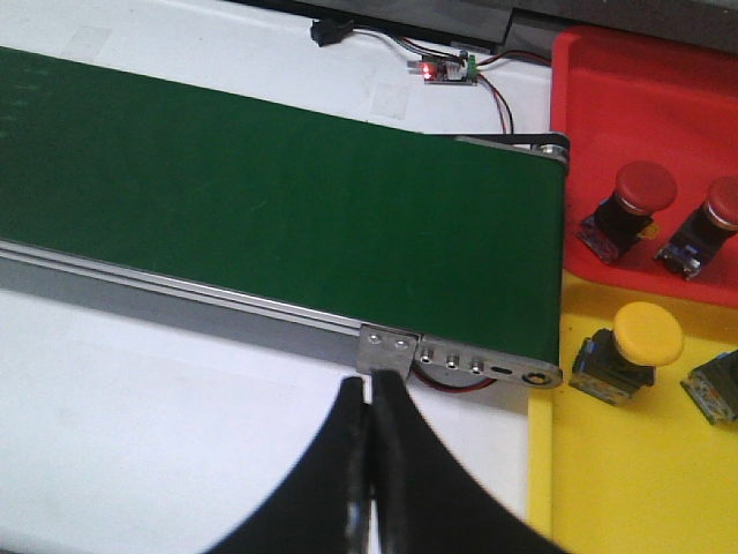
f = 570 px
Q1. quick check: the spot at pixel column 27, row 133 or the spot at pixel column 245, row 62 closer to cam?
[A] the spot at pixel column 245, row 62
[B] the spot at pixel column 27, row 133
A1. B

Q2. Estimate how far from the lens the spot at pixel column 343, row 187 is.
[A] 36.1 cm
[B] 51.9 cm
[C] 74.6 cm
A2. A

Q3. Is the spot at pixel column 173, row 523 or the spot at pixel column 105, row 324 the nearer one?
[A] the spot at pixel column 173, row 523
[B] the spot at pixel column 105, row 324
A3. A

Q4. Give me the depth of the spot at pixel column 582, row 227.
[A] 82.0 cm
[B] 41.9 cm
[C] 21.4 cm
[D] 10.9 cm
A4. B

